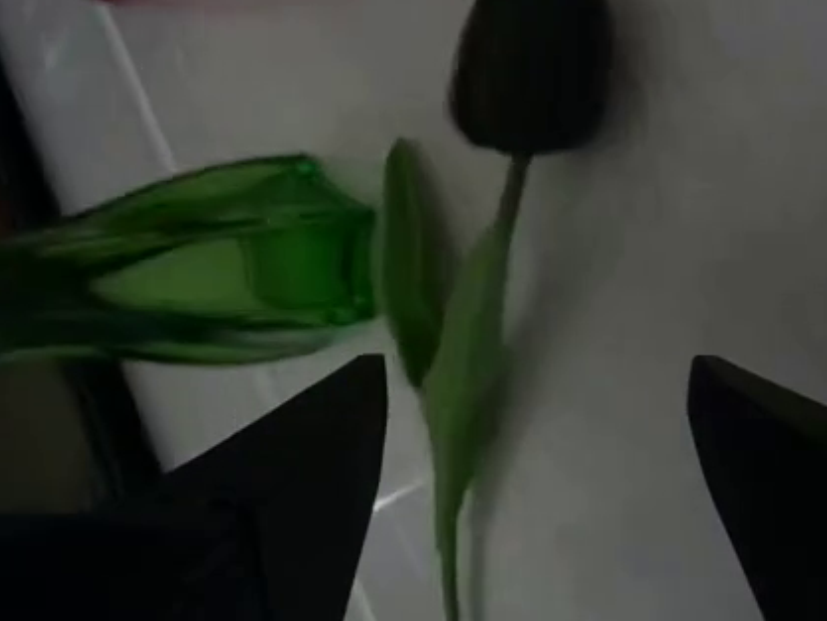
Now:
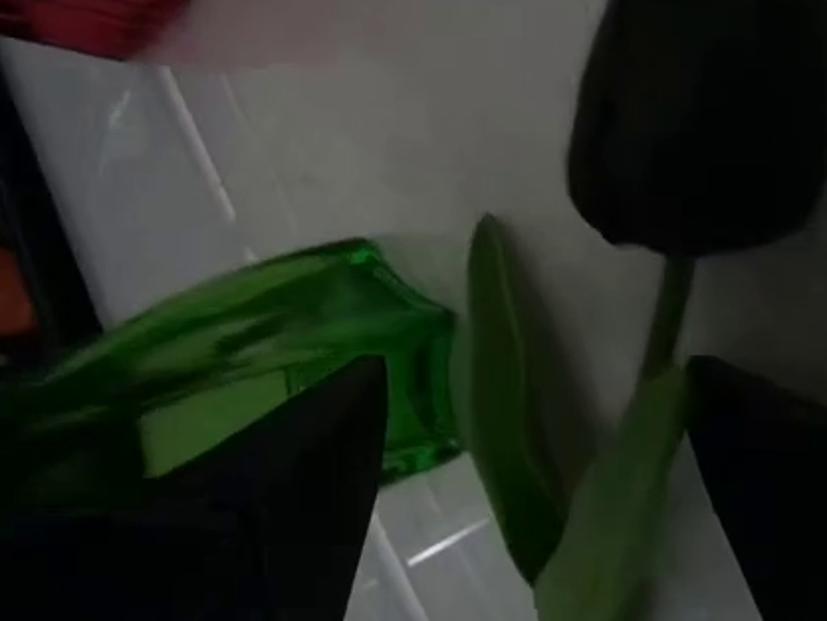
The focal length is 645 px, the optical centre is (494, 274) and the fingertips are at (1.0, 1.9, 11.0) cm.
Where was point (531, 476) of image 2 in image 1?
[422, 322]
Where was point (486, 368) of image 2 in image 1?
[391, 243]
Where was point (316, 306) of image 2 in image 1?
[267, 195]
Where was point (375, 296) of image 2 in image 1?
[314, 194]
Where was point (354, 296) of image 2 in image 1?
[297, 191]
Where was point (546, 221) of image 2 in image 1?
[435, 140]
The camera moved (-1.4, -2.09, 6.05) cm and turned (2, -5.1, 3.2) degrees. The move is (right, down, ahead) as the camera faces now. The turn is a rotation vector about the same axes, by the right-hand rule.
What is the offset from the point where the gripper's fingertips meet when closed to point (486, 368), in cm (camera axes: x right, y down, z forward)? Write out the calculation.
Same point in image 1: (391, 243)
Lens distortion: small
With the camera's turn undone = (391, 243) rotated by (-2, 5.1, -3.2) degrees = (448, 270)
Parallax in y = 270 - 368 = -98 px
Pixels from centre = 270 - 274 = -4 px
Depth = (focal length * move down - pixels from centre * move ahead) / parallax = (645 * (-2.09) - (-4) * 6.05) / (-98) = (-1348.05 - (-24.2)) / (-98) = -1323.85 / (-98) = 13.5 cm
Right of the camera = (x - centre x) * depth / focal length = (486 - 494) * 13.5 / 645 = -0.2 cm
Down from the camera = (y - centre y) * depth / focal length = (368 - 274) * 13.5 / 645 = 2.0 cm
Offset = (right, down, depth) - fingertips = (-0.2, 2.0, 13.5) - (1.0, 1.9, 11.0) = (-1.2, 0.1, 2.5) cm
Between the fingers? no
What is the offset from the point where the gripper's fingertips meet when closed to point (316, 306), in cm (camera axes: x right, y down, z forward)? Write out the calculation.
Same point in image 1: (267, 195)
Lens distortion: small
With the camera's turn undone = (267, 195) rotated by (-2, 5.1, -3.2) degrees = (327, 230)
Parallax in y = 230 - 306 = -76 px
Pixels from centre = 230 - 274 = -44 px
Depth = (focal length * move down - pixels from centre * move ahead) / parallax = (645 * (-2.09) - (-44) * 6.05) / (-76) = (-1348.05 - (-266.2)) / (-76) = -1081.85 / (-76) = 14.2 cm
Right of the camera = (x - centre x) * depth / focal length = (316 - 494) * 14.2 / 645 = -3.9 cm
Down from the camera = (y - centre y) * depth / focal length = (306 - 274) * 14.2 / 645 = 0.7 cm
Offset = (right, down, depth) - fingertips = (-3.9, 0.7, 14.2) - (1.0, 1.9, 11.0) = (-4.9, -1.2, 3.2) cm
Between the fingers? no
